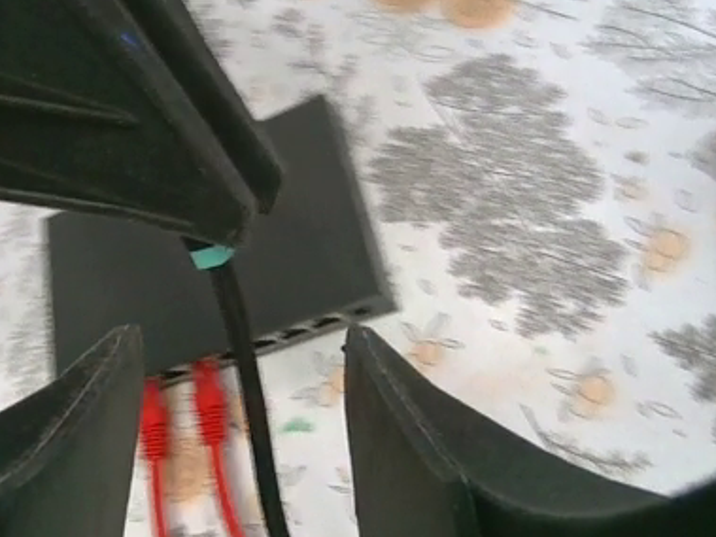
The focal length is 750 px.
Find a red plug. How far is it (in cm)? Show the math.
Location: (208, 392)
Opposite edges: (204, 361), (216, 445)
Apparent span = √((216 - 204)² + (445 - 361)²) = 85 px
True span ≈ 3.5 cm
Depth = focal length · true span / apparent span = 750 · 3.5 / 85 = 30.9 cm
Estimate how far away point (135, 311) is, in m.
0.334
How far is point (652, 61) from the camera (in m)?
0.296
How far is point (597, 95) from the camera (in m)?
0.300
